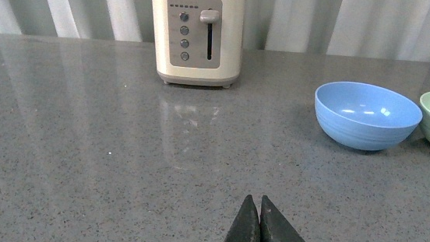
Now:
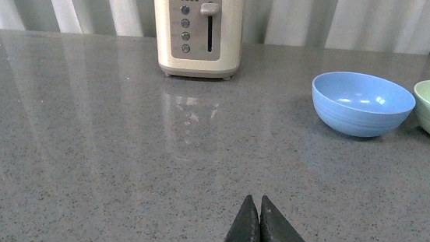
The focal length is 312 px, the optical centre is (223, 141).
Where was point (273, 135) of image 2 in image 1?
[274, 147]
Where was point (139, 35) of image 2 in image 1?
[138, 40]
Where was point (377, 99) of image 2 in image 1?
[382, 110]
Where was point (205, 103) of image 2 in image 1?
[204, 113]
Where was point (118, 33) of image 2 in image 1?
[116, 38]
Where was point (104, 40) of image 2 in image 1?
[102, 45]
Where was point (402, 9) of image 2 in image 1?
[405, 16]
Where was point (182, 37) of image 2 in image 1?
[181, 45]
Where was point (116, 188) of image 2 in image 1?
[110, 206]
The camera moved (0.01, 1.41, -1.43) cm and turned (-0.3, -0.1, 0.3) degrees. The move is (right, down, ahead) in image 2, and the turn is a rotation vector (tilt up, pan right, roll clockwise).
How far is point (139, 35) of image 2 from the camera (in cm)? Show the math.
In image 1: (138, 40)
Lens distortion: small
Corrected for the turn = (138, 40) rotated by (0.3, 0.1, -0.3) degrees = (138, 39)
Parallax in y = 39 - 35 = 4 px, too small to triangulate
Depth ≈ 80.6 cm
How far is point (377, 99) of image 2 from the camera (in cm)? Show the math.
In image 1: (382, 110)
Lens distortion: small
Corrected for the turn = (382, 110) rotated by (0.3, 0.1, -0.3) degrees = (383, 107)
Parallax in y = 107 - 99 = 8 px, too small to triangulate
Depth ≈ 46.0 cm
